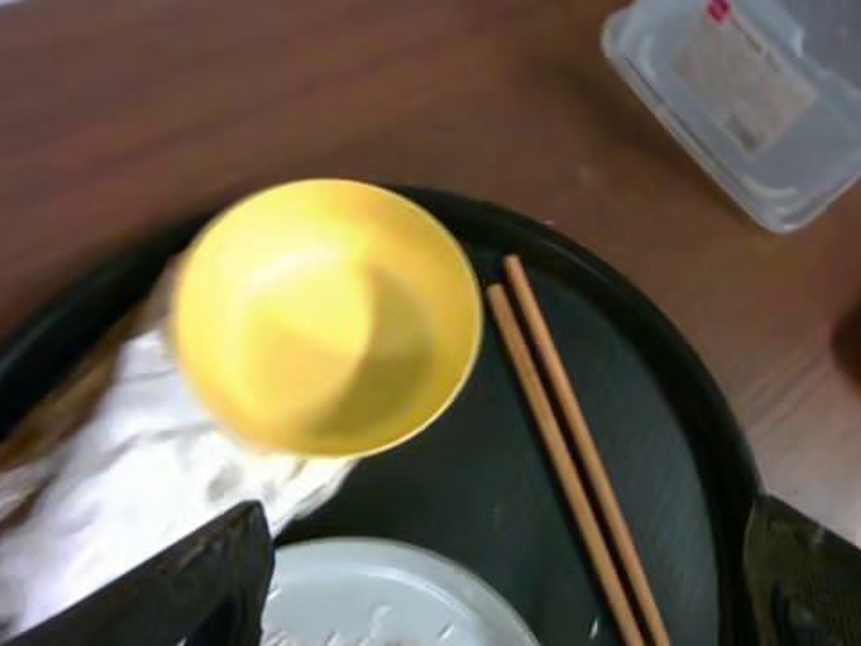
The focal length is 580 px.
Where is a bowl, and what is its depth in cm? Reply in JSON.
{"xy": [325, 322], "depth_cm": 27.8}
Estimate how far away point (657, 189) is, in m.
0.37
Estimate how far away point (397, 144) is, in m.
0.33
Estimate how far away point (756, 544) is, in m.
0.09
